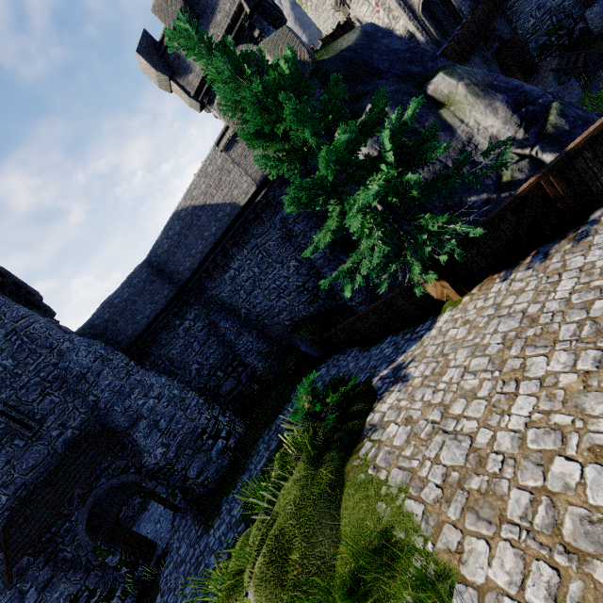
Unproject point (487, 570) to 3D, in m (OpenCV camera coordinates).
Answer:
(1.97, 2.85, 3.19)

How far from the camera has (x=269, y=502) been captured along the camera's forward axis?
6348 mm

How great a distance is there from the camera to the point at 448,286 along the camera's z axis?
7.99m

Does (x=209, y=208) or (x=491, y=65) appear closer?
(x=209, y=208)

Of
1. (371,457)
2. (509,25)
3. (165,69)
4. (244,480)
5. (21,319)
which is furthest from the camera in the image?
(509,25)

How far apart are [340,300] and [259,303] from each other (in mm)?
5076

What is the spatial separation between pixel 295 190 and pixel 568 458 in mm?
7272

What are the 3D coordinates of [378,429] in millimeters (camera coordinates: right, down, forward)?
(1553, 2582, 6098)

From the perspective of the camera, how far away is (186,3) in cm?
1377

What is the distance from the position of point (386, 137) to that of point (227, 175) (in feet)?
30.3

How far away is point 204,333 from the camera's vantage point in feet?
63.2

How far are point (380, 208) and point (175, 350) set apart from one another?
601 inches

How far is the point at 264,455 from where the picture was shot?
44.4 ft

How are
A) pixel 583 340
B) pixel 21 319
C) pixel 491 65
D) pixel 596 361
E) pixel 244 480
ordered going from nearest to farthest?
pixel 596 361
pixel 583 340
pixel 244 480
pixel 21 319
pixel 491 65

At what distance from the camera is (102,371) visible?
15.0 metres

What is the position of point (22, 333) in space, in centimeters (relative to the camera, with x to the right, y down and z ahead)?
(-1310, 148, 1414)

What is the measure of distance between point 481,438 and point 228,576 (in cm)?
553

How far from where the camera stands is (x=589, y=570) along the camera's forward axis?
8.75 feet

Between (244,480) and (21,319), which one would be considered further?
(21,319)

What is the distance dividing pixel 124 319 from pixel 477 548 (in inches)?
736

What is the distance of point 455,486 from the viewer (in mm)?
4070

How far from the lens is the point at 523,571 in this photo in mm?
2984

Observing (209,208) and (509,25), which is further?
(509,25)
